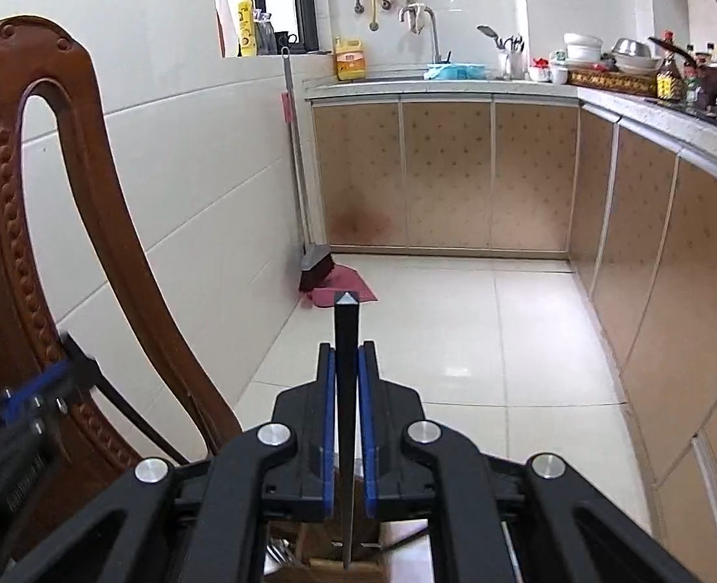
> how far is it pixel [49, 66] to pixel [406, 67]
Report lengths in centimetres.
Approx. 189.4 cm
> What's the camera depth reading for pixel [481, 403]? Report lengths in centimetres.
Approx. 107.8 cm
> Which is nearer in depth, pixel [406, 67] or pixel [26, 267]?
Pixel [26, 267]
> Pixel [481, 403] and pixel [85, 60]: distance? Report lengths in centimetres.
Approx. 114.2 cm
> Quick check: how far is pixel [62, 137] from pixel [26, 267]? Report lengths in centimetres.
Approx. 12.3 cm
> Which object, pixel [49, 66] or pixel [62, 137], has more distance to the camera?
Pixel [62, 137]
